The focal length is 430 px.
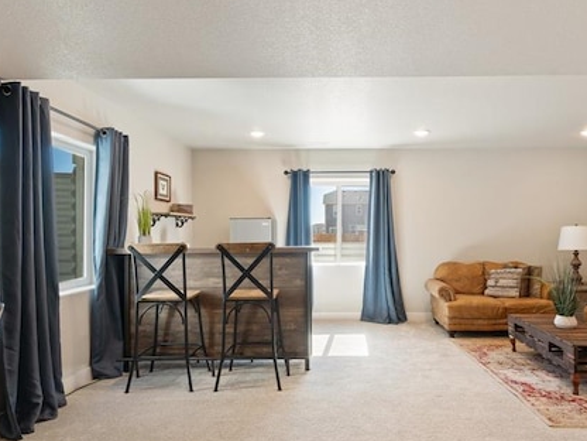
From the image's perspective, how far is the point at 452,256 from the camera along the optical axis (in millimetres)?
6128

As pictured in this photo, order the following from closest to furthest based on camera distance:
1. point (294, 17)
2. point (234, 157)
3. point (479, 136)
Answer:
point (294, 17) → point (479, 136) → point (234, 157)

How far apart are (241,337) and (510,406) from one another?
2320mm

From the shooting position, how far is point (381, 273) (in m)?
6.04

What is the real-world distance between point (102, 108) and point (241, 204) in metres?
2.70

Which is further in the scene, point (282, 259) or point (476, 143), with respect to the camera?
point (476, 143)

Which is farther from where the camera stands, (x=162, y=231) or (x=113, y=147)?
(x=162, y=231)

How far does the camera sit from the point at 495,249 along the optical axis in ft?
19.8

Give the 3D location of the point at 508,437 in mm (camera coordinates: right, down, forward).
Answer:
(1299, 1308, 2420)

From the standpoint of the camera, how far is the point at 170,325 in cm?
411

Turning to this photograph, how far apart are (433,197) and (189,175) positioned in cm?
357

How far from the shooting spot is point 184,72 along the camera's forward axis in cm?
281

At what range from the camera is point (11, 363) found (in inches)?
111

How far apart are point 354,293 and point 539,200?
305cm

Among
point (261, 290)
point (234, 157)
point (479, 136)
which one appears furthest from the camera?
point (234, 157)

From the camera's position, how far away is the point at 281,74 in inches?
108

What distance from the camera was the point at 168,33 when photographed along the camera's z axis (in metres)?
2.25

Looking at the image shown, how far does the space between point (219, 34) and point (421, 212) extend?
463 centimetres

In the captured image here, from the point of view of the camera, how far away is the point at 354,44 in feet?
7.40

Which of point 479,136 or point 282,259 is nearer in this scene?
point 282,259

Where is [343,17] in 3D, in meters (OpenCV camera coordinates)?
(0.24, -0.92, 2.00)

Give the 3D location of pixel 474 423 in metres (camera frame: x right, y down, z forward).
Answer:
(1.18, 1.32, 2.64)

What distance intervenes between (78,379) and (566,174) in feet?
21.2
